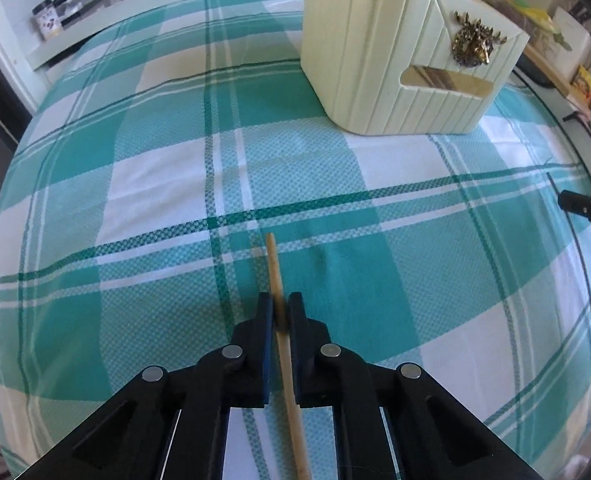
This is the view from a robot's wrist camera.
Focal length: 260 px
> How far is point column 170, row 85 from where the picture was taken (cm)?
19.6 centimeters, roughly.
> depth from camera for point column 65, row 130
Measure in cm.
17.5 centimeters.
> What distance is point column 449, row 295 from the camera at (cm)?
Close to 13.6 centimeters.
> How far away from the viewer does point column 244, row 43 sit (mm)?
231 millimeters.
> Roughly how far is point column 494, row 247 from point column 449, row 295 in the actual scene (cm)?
Best guess: 6.2 centimeters.
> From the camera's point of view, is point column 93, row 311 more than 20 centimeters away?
No.
